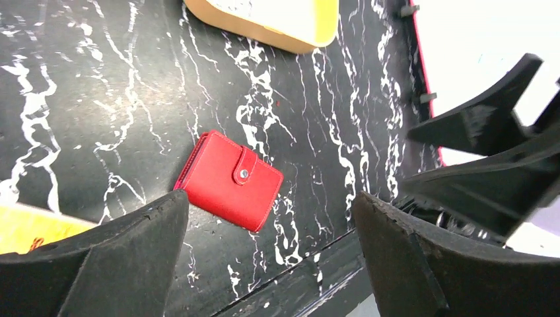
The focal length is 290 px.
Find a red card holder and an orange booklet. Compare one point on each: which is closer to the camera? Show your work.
Red card holder: at (230, 183), depth: about 29.7 cm
Orange booklet: at (34, 227), depth: about 20.9 cm
Comparison: 20.9 < 29.7
Closer to the camera: orange booklet
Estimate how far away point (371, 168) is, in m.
0.463
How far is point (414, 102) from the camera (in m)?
0.533
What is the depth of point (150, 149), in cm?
27.4
